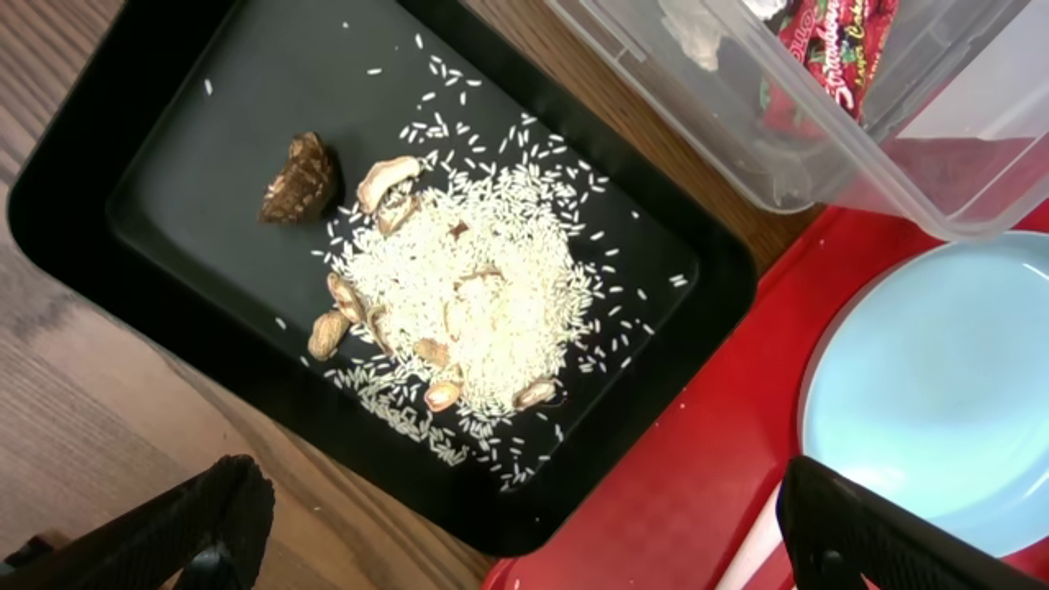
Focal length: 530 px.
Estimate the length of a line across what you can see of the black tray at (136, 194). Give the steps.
Physical size: about 27.2 cm
Edges: (105, 41), (666, 406)
Size in the image = sqrt((666 - 105)^2 + (406 - 41)^2) = 669 px
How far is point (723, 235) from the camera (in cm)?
22.9
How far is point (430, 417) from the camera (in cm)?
27.6
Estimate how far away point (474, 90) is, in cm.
24.3
